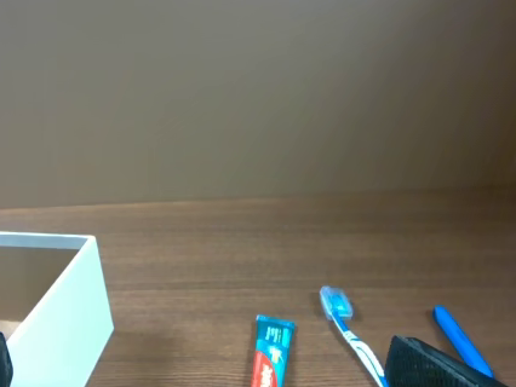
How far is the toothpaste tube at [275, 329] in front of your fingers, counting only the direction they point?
About 0.201 m along the axis.
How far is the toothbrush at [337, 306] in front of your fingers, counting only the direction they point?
About 0.229 m along the axis.
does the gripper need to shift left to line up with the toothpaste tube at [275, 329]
No
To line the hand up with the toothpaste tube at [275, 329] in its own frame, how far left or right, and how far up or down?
Move the gripper 0.058 m to the right and 0.170 m down.
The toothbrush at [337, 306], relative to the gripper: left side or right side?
I'd say right.
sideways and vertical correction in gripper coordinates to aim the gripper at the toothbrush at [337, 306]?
The alignment correction needed for the toothbrush at [337, 306] in the gripper's own frame is 0.121 m to the right and 0.168 m down.
